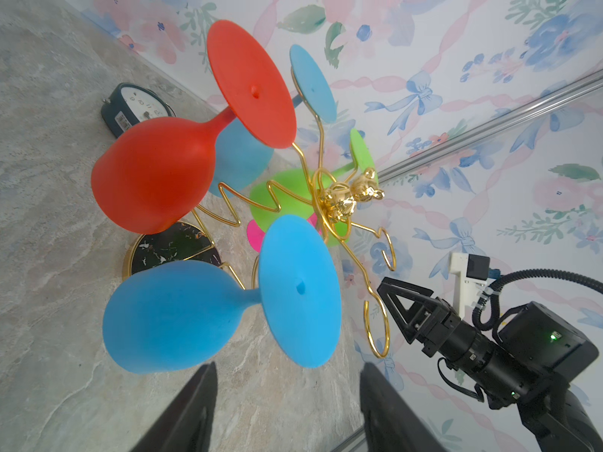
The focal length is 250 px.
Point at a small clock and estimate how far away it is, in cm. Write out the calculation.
Location: (135, 106)
Endpoints: (102, 117), (157, 96)
Size in pixels = √((157 − 102)² + (117 − 96)²) = 59 px
True size ≈ 8.5 cm
Depth = focal length × true size / size in pixels = 250 × 8.5 / 59 = 36.0 cm
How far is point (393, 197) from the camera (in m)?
0.905
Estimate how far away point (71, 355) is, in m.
0.286
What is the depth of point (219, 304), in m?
0.165
